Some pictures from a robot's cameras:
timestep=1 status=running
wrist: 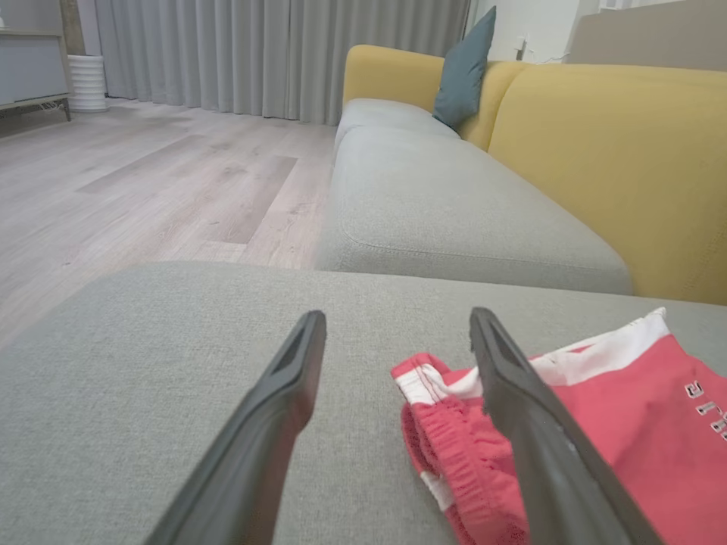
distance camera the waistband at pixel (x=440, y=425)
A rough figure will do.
18 cm

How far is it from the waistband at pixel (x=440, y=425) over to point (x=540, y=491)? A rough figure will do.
12 cm

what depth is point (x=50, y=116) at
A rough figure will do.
253 cm

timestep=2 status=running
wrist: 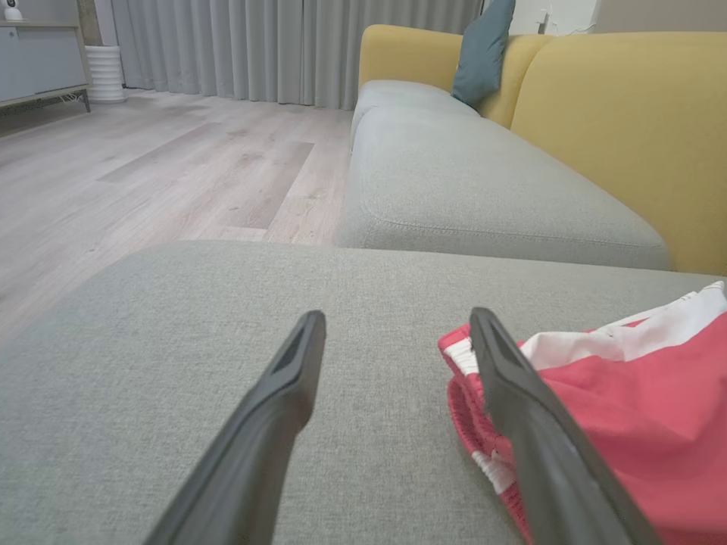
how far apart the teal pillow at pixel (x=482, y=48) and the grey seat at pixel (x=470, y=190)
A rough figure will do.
136 cm

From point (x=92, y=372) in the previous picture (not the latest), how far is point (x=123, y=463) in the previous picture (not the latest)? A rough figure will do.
9 cm

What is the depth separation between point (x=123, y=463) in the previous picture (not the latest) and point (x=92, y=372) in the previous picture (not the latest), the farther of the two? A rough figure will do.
6 cm

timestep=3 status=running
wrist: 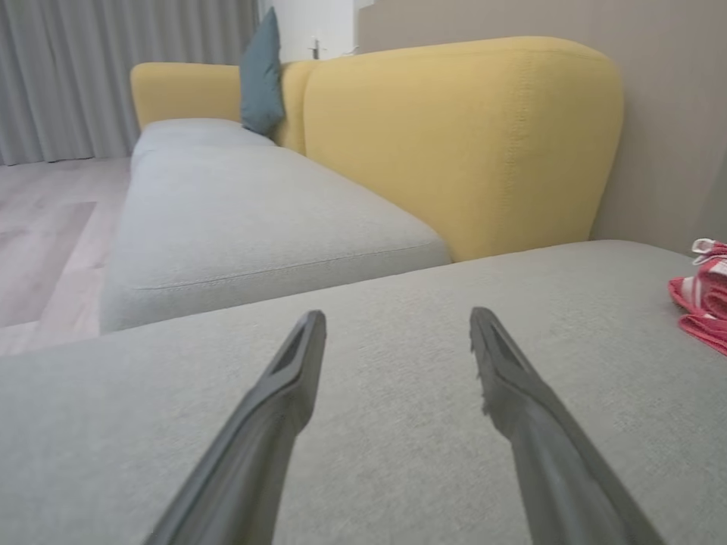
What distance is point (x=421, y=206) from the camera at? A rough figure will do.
81 cm

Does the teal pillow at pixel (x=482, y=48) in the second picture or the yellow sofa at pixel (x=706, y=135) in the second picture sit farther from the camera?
The teal pillow

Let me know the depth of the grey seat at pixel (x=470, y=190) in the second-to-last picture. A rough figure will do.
62 cm

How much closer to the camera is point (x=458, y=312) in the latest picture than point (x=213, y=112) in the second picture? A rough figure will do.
246 cm

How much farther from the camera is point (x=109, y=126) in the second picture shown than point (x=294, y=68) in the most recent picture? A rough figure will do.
59 cm

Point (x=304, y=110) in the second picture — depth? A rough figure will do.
327 cm

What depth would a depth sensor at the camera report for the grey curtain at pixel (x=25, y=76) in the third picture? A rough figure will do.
272 cm

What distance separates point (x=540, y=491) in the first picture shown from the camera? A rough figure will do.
6 cm

